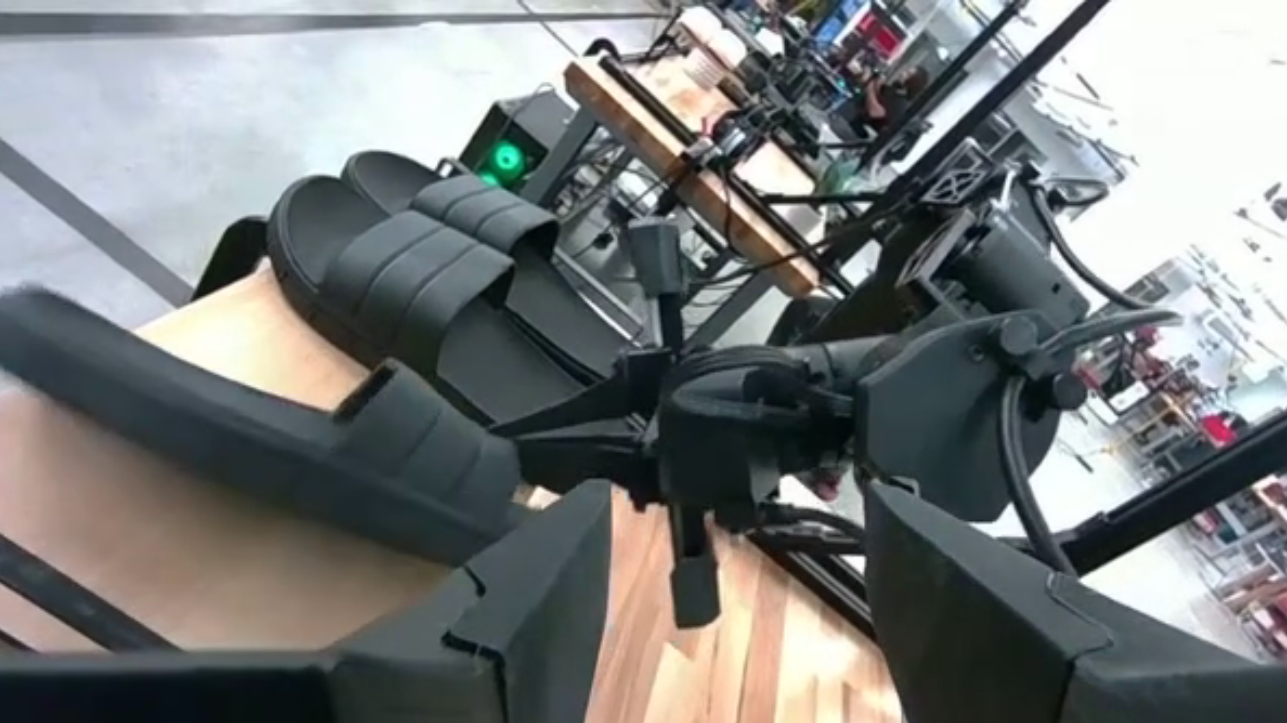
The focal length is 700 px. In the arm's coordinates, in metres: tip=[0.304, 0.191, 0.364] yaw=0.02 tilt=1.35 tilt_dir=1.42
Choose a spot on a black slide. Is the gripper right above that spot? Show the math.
Black slide: at (384, 466)
Spot straight below the gripper: below the picture
Error right in the picture ≈ -0.035 m
Error up in the picture ≈ 0.163 m
Picture right, in the arm's axes = (cos(yaw), sin(yaw)) = (cos(0.02), sin(0.02)) = (1.000, 0.020)
Picture up, in the arm's axes = (-sin(yaw), cos(yaw)) = (-0.020, 1.000)
Move = error right × picture right + error up × picture up = -0.035 × (1.000, 0.020) + 0.163 × (-0.020, 1.000) = (-0.038, 0.162) m
Goal = tip + move = (0.304, 0.191) + (-0.038, 0.162) = (0.266, 0.353) m
Distance to move = √((-0.038)² + 0.162²) = 0.166 m
Lined up (within 0.02 m)? 0.166 ≥ 0.02, so no
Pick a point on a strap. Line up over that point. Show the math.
Strap: at (460, 202)
Spot straight below the gripper: below the picture
Error right in the picture ≈ -0.073 m
Error up in the picture ≈ 0.366 m
Picture right, in the arm's axes = (cos(yaw), sin(yaw)) = (cos(0.02), sin(0.02)) = (1.000, 0.020)
Picture up, in the arm's axes = (-sin(yaw), cos(yaw)) = (-0.020, 1.000)
Move = error right × picture right + error up × picture up = -0.073 × (1.000, 0.020) + 0.366 × (-0.020, 1.000) = (-0.080, 0.365) m
Goal = tip + move = (0.304, 0.191) + (-0.080, 0.365) = (0.224, 0.556) m
Distance to move = √((-0.080)² + 0.365²) = 0.374 m
Lined up to begin with (within 0.02 m)? 0.374 ≥ 0.02, so no
